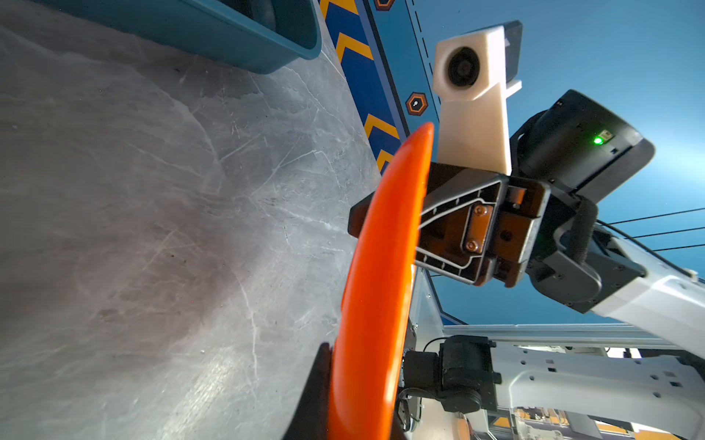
how far ahead along the gripper direction is the plastic bin at pixel [204, 28]
Give it in m.
Answer: Approx. 0.149m
From the end effector's own viewpoint, up or down to point at the orange plate at pixel [368, 347]?
Answer: Up
How far above or below the gripper's pointing line is the plastic bin at pixel [204, 28] in the wrist camera image (m)?
Answer: 0.120m up
Does the end effector have to travel left to line up with the plastic bin at pixel [204, 28]?
Answer: Yes
How far does the camera sit from the orange plate at pixel [368, 347] (m)?
Answer: Approx. 0.064m
